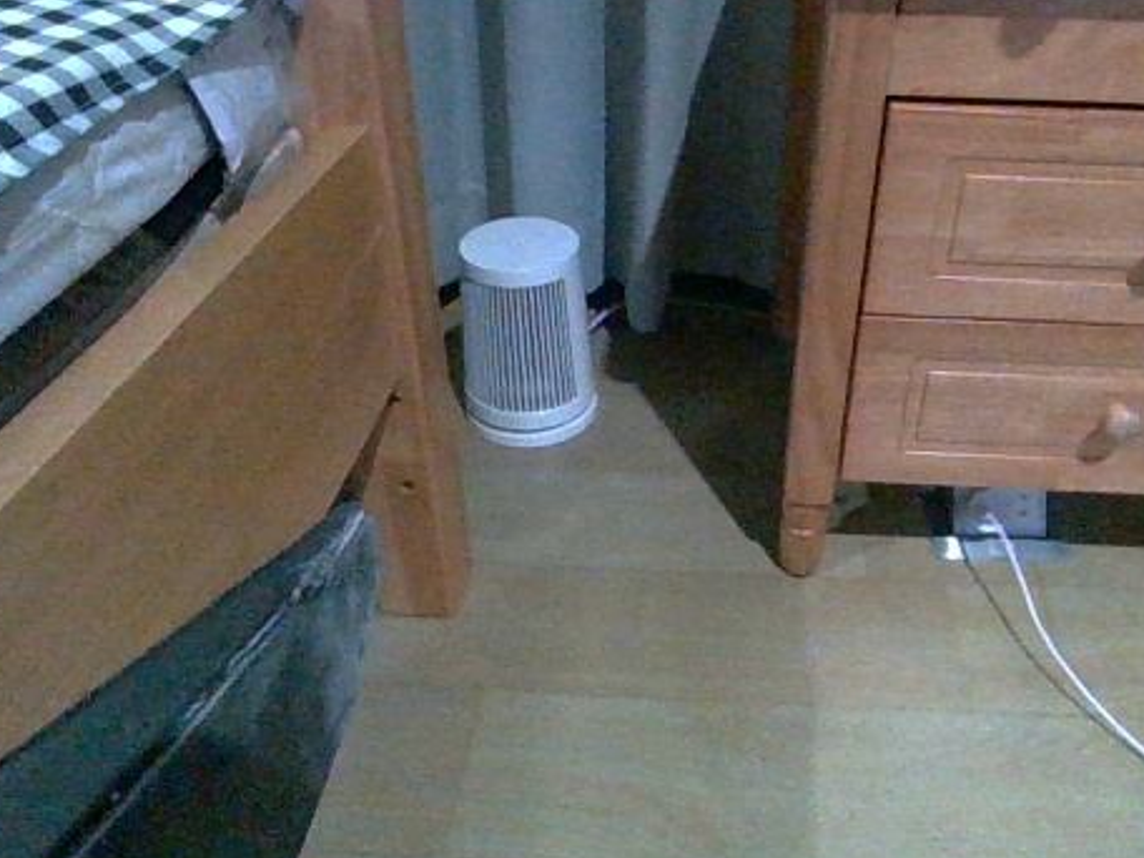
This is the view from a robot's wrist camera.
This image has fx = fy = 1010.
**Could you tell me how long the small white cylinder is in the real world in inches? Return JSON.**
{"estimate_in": 8.7}

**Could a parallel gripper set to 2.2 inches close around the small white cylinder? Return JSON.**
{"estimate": false}

